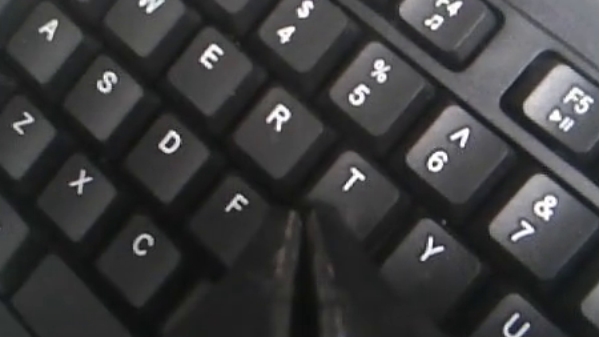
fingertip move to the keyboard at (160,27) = Left: 29 millimeters, then up: 41 millimeters, then forward: 34 millimeters.
